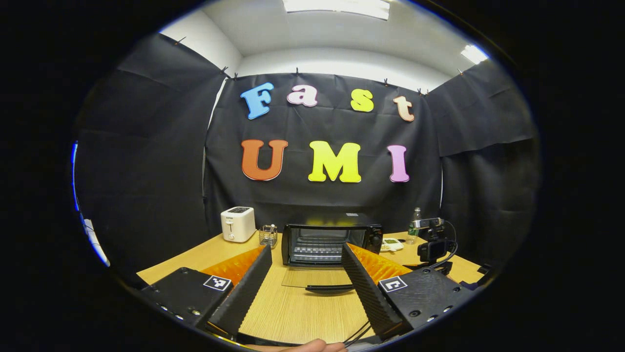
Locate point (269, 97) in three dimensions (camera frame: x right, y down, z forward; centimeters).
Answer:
(-28.9, -67.0, 94.3)

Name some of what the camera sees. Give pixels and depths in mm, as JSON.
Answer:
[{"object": "electric oven", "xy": [326, 243], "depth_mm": 578}]

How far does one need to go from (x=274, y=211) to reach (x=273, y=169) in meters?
0.29

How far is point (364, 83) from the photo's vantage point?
980mm

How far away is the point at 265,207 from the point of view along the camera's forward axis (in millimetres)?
915

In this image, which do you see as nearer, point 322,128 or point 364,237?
point 364,237

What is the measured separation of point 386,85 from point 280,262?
155.0 cm

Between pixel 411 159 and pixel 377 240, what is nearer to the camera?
pixel 377 240

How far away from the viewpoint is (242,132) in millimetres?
936

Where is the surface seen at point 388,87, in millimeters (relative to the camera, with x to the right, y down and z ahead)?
(674, -900, 986)

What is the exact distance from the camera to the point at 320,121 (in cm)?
95.4

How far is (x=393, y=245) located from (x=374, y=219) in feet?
1.20

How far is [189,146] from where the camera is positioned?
71.8 cm

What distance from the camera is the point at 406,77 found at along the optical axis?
1.03m

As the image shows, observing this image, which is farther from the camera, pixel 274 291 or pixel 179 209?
pixel 179 209

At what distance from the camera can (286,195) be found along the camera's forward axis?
92.0 cm

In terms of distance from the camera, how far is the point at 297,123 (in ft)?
3.12

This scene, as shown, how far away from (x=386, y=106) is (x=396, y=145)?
37.9 cm
